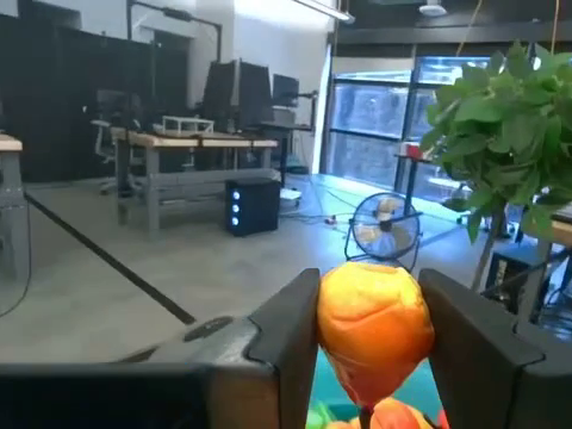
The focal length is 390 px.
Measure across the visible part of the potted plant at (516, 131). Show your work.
True size ≈ 16.1 cm
Endpoints: (470, 66), (566, 202)
Apparent size = √((566 - 470)² + (202 - 66)²) = 166 px
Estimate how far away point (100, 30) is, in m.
3.775
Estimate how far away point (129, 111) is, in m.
3.514
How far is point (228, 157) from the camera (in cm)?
368.0
